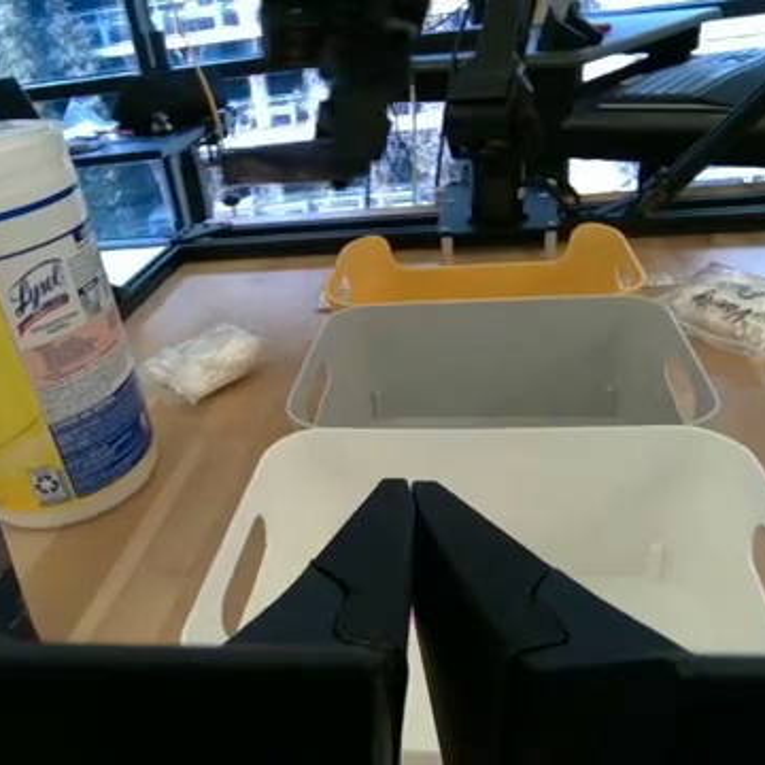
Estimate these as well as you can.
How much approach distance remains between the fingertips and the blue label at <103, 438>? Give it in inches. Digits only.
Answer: 10.4
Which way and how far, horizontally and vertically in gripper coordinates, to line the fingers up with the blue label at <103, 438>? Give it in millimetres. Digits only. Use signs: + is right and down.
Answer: (-148, 106)
